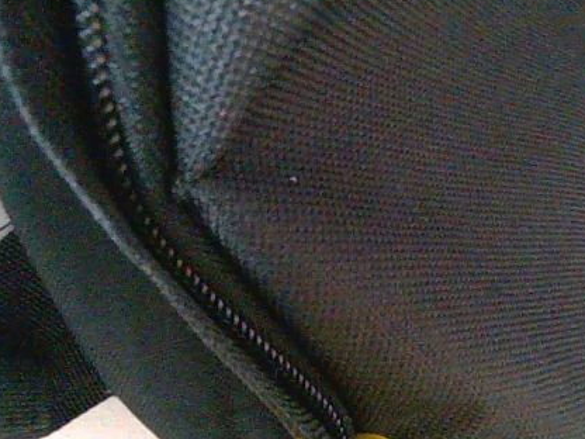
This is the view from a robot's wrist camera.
Operator: Estimate the distance from the camera to the zip @ column 207, row 296. I need it in millimeters.
Robot: Around 79 mm.
Operator: Determine the additional camera distance of pixel column 467, row 435 over pixel column 207, row 75. I need it in millimeters.
Robot: Around 23 mm deeper.
Operator: Is pixel column 148, row 20 at a shallower depth than pixel column 353, row 147?
Robot: Yes
Operator: What depth would a depth sensor at the camera report for pixel column 456, row 223 (millimeters)?
Robot: Its depth is about 107 mm.
Operator: Pixel column 9, row 420 and pixel column 214, row 92: which is further from the camera?
Robot: Pixel column 9, row 420 is farther.
Operator: What's the as-the-crow-flies distance from the zip @ column 207, row 296 to pixel column 353, row 147 (millimeters)?
Robot: My estimate is 36 mm.
